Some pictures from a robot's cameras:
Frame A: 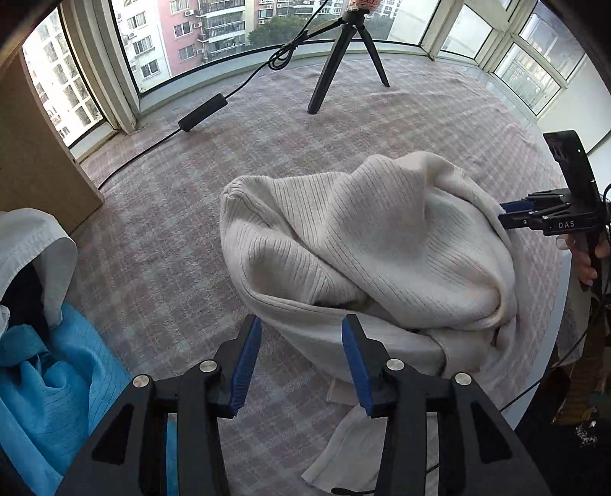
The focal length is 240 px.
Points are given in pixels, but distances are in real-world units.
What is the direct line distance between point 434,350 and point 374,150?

Approximately 23 centimetres.

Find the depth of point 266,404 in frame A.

Depth: 16 centimetres.

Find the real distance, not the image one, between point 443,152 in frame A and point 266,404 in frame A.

Looks like 39 centimetres.

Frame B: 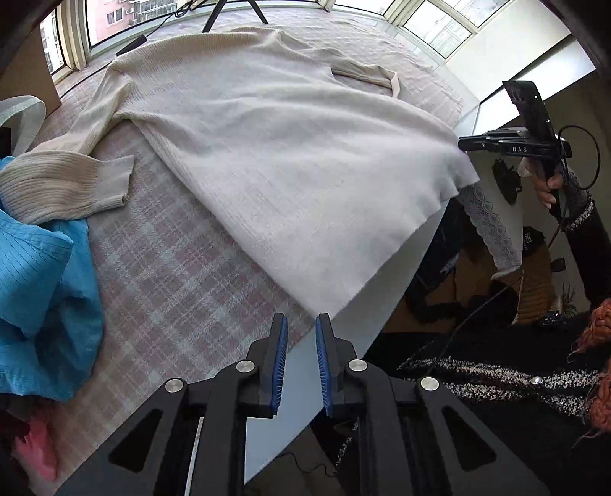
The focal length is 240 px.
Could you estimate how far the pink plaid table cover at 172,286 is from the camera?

Around 18 centimetres.

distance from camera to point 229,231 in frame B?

Around 20 centimetres.

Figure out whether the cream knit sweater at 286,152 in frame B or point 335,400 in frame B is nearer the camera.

Point 335,400 in frame B is the nearer one.

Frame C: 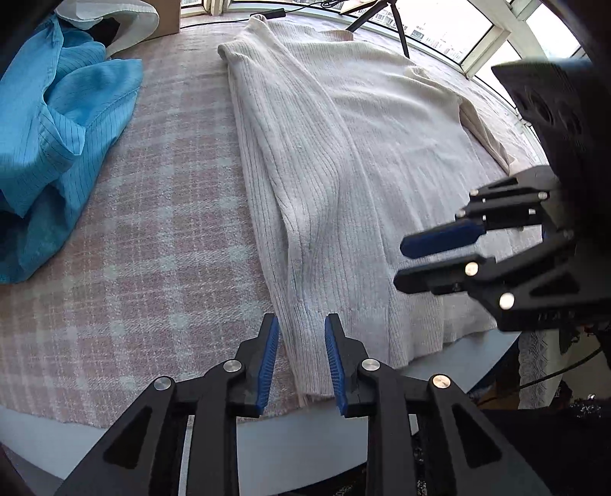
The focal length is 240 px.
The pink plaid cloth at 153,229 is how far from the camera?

Maybe 15 centimetres.

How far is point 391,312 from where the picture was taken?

Roughly 15 centimetres.

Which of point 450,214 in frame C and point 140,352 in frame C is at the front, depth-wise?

That would be point 140,352 in frame C.

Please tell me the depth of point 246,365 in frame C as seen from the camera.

Roughly 8 centimetres from the viewpoint.

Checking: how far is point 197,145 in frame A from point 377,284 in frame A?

Around 24 centimetres.

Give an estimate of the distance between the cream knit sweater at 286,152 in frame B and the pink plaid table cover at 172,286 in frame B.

17 centimetres

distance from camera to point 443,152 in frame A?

28 centimetres from the camera.

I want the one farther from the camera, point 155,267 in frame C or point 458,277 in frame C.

The more distant is point 155,267 in frame C.

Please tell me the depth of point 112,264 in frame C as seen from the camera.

It's about 13 centimetres away.

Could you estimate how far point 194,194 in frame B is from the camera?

20 centimetres or so.

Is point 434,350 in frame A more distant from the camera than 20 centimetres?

no

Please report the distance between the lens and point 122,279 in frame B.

Looks like 16 centimetres.

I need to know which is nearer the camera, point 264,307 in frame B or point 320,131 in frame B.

Point 264,307 in frame B is closer.

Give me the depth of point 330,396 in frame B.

About 7 centimetres.

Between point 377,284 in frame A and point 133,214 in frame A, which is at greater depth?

Farther: point 133,214 in frame A

